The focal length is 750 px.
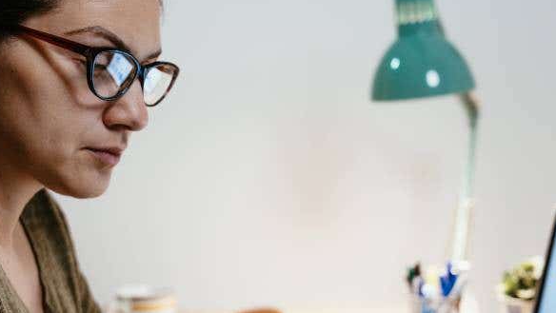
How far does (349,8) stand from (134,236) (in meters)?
0.76

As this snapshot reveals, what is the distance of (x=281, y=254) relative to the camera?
72.3 inches

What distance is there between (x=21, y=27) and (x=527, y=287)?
907mm

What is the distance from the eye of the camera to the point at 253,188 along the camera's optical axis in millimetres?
1818

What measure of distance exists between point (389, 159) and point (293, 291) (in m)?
0.41

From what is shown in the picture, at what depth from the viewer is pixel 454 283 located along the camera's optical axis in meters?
1.23

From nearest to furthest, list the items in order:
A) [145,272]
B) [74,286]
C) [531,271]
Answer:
[74,286] < [531,271] < [145,272]

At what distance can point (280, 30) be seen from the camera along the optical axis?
1821 millimetres

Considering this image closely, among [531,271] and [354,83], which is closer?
[531,271]

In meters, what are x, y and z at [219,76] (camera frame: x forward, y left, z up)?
(1.79, 0.14, 0.19)

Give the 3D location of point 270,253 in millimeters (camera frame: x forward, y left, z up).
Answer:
(1832, 18, -240)

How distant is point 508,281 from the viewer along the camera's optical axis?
127 centimetres

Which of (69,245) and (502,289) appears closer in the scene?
(69,245)

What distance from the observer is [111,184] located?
1710 mm

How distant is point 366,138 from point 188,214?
1.56 ft

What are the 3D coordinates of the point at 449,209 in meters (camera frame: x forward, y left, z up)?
(1.91, -0.44, -0.14)

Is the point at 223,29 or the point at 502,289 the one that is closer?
the point at 502,289

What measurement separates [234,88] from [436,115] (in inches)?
20.2

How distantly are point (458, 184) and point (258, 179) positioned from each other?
51 centimetres

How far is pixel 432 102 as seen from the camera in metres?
1.89

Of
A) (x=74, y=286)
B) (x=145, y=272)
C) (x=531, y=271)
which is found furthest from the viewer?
(x=145, y=272)

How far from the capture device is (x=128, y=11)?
2.69 feet

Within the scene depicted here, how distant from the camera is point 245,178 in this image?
1814 mm
